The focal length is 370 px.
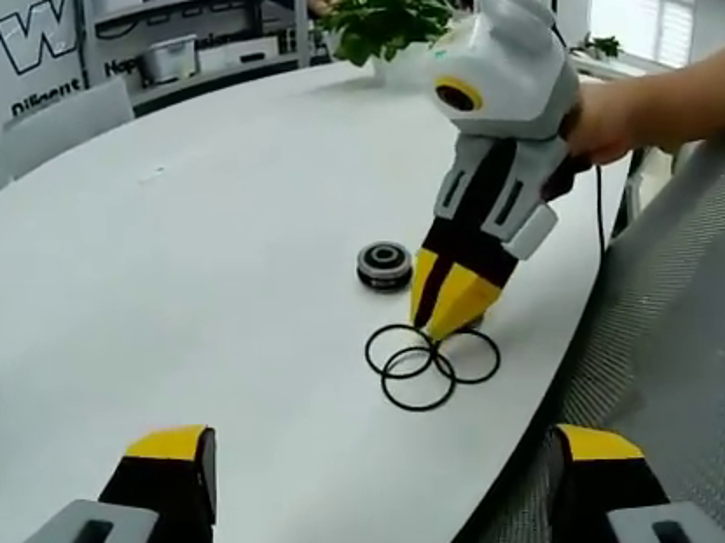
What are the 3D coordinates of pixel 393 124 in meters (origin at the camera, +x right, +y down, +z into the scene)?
(0.052, -0.257, 0.610)

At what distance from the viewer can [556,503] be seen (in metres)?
0.079

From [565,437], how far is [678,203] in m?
0.274

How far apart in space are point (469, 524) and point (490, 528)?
0.049 ft

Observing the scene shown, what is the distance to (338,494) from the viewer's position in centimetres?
16.3

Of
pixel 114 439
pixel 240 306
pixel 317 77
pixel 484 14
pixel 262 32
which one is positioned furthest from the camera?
pixel 262 32

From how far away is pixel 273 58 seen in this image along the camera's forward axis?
220.6 centimetres

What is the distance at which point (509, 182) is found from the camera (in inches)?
7.26

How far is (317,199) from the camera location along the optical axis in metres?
0.398

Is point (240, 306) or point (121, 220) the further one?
point (121, 220)

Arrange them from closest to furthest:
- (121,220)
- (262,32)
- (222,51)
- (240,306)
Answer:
(240,306)
(121,220)
(222,51)
(262,32)

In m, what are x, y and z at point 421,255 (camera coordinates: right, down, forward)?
(0.037, -0.010, 0.230)

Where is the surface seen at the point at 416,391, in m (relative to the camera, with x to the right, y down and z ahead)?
(0.031, 0.072, 0.211)

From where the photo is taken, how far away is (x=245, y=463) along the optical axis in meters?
0.177

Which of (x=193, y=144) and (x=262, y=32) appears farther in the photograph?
(x=262, y=32)

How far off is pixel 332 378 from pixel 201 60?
8.417 ft

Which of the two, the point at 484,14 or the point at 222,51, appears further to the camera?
the point at 222,51

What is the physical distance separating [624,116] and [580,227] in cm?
17.5

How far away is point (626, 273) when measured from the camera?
259 millimetres

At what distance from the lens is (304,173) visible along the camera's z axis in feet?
1.492

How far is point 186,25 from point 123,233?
2631mm

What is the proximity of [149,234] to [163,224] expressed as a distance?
0.022m

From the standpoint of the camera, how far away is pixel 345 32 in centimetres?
78.0
